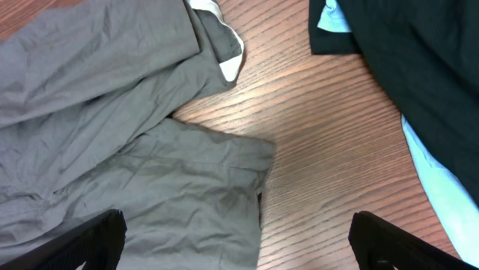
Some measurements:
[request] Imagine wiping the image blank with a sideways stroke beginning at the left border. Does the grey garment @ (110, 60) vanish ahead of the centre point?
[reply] Yes
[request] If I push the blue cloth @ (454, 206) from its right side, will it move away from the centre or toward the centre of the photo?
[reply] Toward the centre
